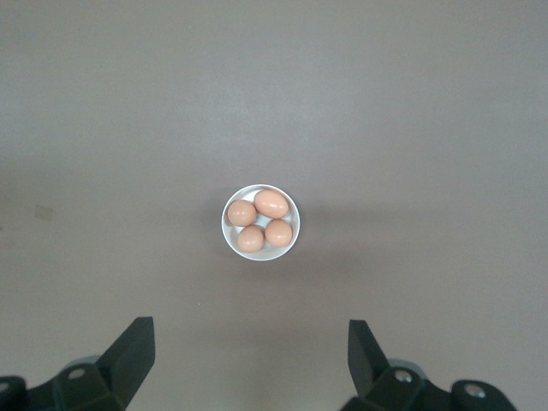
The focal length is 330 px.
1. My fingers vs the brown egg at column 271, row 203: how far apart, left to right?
Right: 0.6cm
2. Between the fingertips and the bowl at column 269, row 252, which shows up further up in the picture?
The bowl at column 269, row 252
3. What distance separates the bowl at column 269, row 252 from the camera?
52.0cm
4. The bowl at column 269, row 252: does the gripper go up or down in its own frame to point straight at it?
Down
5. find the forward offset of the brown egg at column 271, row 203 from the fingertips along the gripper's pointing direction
34.6cm
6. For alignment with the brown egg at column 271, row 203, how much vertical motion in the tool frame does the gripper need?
Up: 2.5cm
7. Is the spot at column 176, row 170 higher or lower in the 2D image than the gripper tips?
Higher
